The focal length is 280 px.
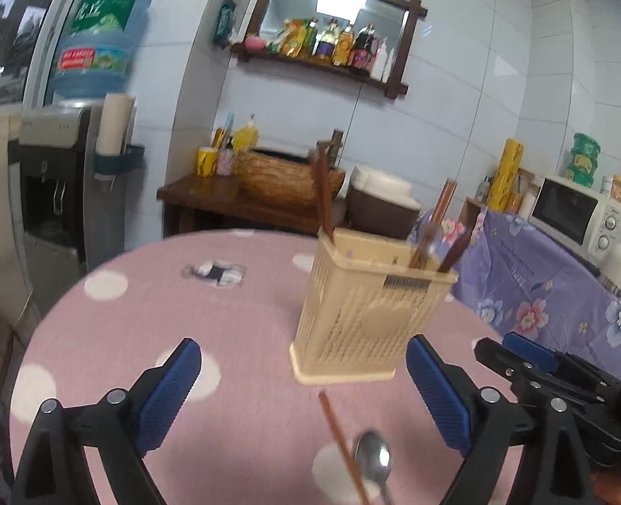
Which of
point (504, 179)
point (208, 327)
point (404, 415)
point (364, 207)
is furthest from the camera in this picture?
point (504, 179)

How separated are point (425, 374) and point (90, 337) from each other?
32.9 cm

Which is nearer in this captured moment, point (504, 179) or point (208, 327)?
point (208, 327)

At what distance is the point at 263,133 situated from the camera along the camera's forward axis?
1.118 m

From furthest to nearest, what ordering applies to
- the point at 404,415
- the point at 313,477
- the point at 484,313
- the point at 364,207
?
the point at 484,313 > the point at 364,207 > the point at 404,415 > the point at 313,477

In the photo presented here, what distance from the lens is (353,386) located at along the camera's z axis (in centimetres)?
29.1

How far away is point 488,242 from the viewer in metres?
1.016

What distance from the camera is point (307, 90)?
104.7 centimetres

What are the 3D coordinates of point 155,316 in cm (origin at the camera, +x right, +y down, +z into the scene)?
(-19.5, 7.9, 30.1)

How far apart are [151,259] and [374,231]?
24.44 inches

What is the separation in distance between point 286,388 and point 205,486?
14.0 cm

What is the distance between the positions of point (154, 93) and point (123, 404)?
3.087 feet

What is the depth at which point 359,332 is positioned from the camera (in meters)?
0.258

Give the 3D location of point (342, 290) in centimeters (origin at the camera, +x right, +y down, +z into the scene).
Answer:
(2.7, 3.1, 22.7)

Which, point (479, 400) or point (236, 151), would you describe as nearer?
point (479, 400)

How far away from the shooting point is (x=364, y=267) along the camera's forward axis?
21.9 centimetres

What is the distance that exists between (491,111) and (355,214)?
1032 millimetres

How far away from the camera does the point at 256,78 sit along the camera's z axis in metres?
1.011

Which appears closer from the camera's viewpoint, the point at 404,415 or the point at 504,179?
the point at 404,415

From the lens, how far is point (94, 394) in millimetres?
175

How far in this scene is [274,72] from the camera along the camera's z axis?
1004 millimetres

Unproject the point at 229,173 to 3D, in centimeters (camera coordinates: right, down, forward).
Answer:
(-32.6, -32.3, 104.9)

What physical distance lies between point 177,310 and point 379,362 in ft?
0.855
